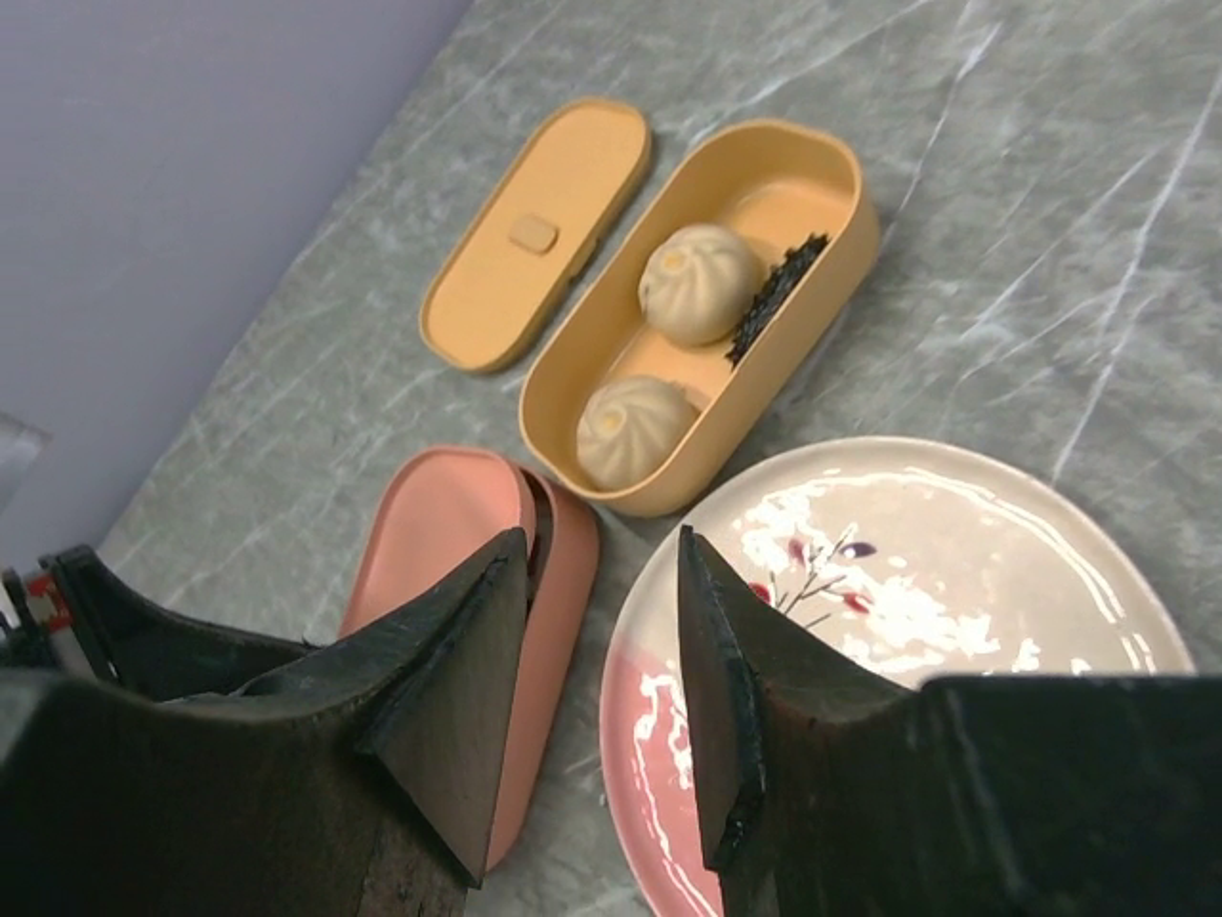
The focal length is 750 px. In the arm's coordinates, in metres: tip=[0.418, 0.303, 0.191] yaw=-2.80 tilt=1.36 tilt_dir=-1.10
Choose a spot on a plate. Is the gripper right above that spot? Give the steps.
Plate: at (965, 568)
Going straight down, the gripper lands at: (858, 674)
Offset right in the picture: about 0.045 m
Offset up in the picture: about 0.032 m
Picture right, in the arm's axes = (cos(yaw), sin(yaw)) = (cos(-2.80), sin(-2.80)) = (-0.942, -0.335)
Picture up, in the arm's axes = (-sin(yaw), cos(yaw)) = (0.335, -0.942)
Move = offset right * picture right + offset up * picture up = 0.045 * (-0.942, -0.335) + 0.032 * (0.335, -0.942) = (-0.032, -0.045) m
Target = tip + move = (0.418, 0.303) + (-0.032, -0.045) = (0.386, 0.258) m
Length of the move = sqrt((-0.032)^2 + (-0.045)^2) = 0.055 m
Lined up (within 0.02 m)? 0.055 >= 0.02, so no
